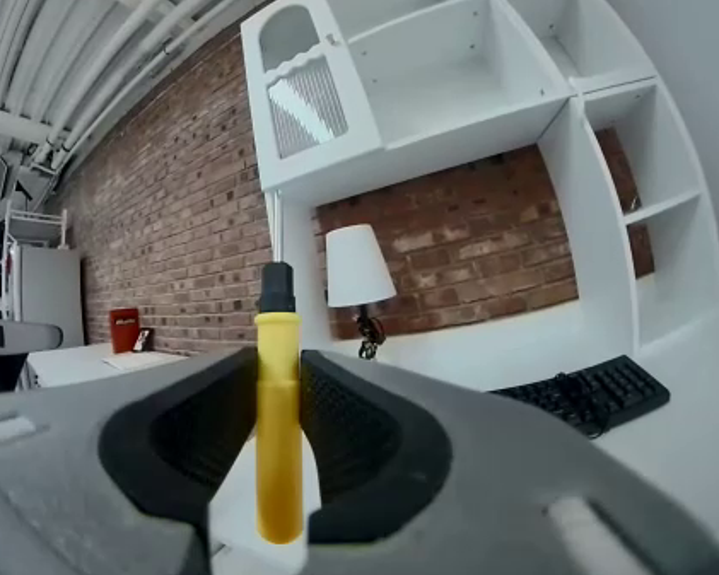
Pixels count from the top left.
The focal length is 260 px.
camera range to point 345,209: 82.8 centimeters
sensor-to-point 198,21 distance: 72.4 centimeters
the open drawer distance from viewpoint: can't see any open drawer
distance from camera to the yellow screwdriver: 10.9 centimeters
